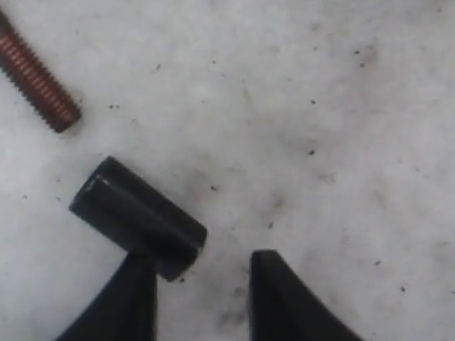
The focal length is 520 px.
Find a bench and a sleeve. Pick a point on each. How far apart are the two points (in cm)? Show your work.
Bench: at (375, 126), depth: about 14.2 cm
Sleeve: at (137, 216), depth: about 13.2 cm
Gap in the image plane: about 6.7 cm
Depth gap = 14.2 - 13.2 = 1.0 cm
Total distance = sqrt(gap in the image plane^2 + depth gap^2) = sqrt(6.7^2 + 1.0^2) = 6.8 cm
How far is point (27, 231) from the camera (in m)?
0.146
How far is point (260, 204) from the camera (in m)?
0.146
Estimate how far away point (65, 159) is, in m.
0.142
